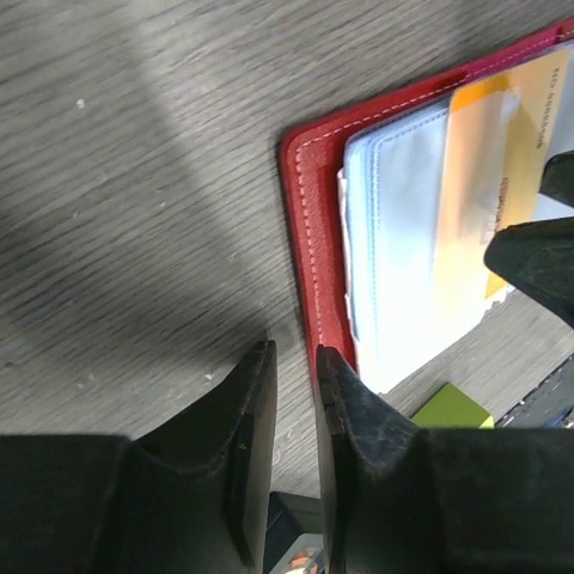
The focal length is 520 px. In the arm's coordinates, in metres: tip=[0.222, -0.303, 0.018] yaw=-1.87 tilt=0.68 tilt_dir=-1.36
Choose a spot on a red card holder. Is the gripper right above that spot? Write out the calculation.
Red card holder: at (313, 142)
Where the gripper would land: (280, 342)
Offset right in the picture ≈ 0.005 m
Offset up in the picture ≈ 0.060 m
Picture right, in the arm's axes = (cos(yaw), sin(yaw)) = (cos(-1.87), sin(-1.87)) = (-0.295, -0.956)
Picture up, in the arm's axes = (-sin(yaw), cos(yaw)) = (0.956, -0.295)
Move = offset right · picture right + offset up · picture up = 0.005 · (-0.295, -0.956) + 0.060 · (0.956, -0.295) = (0.056, -0.022) m
Target = tip + move = (0.222, -0.303) + (0.056, -0.022) = (0.278, -0.325) m
Length of the move = √(0.056² + (-0.022)²) = 0.060 m
Lined up (within 0.02 m)? 0.060 ≥ 0.02, so no
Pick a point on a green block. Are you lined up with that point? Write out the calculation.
Green block: at (451, 409)
Where the gripper would land: (280, 342)
Offset right in the picture ≈ 0.082 m
Offset up in the picture ≈ -0.069 m
Picture right, in the arm's axes = (cos(yaw), sin(yaw)) = (cos(-1.87), sin(-1.87)) = (-0.295, -0.956)
Picture up, in the arm's axes = (-sin(yaw), cos(yaw)) = (0.956, -0.295)
Move = offset right · picture right + offset up · picture up = 0.082 · (-0.295, -0.956) + (-0.069) · (0.956, -0.295) = (-0.090, -0.058) m
Target = tip + move = (0.222, -0.303) + (-0.090, -0.058) = (0.132, -0.361) m
Length of the move = √((-0.090)² + (-0.058)²) = 0.107 m
Lined up (within 0.02 m)? 0.107 ≥ 0.02, so no
